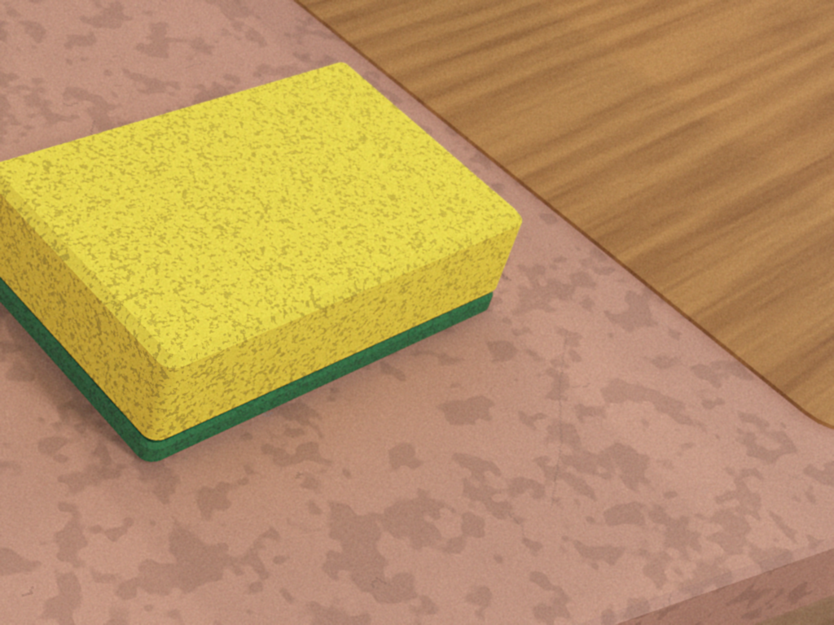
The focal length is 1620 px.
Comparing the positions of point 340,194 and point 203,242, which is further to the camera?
point 340,194

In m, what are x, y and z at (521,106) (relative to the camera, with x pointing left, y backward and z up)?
(-0.031, -0.484, 0.062)

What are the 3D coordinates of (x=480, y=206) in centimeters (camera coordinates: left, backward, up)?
(-1.5, -39.0, 2.6)

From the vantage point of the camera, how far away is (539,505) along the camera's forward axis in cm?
36.7

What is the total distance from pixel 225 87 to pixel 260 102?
59 mm

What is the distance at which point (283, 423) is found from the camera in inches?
14.37

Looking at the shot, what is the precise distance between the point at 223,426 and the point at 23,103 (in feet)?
0.401

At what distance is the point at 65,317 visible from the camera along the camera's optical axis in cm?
34.9

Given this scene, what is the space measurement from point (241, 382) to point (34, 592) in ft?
0.208

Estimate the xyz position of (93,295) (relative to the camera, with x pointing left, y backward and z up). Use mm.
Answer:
(67, -337, 3)

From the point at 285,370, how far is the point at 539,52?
0.625ft

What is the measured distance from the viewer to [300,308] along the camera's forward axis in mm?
348

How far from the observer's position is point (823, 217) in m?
0.483

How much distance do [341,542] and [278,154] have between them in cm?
9.7

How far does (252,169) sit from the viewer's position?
37.8 cm

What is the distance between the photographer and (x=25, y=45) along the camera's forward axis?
44.4cm

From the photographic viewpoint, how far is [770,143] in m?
0.505

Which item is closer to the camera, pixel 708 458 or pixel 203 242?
pixel 203 242

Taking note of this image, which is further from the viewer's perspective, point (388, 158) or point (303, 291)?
point (388, 158)

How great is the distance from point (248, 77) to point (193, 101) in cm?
2.2

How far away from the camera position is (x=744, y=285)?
0.447 metres
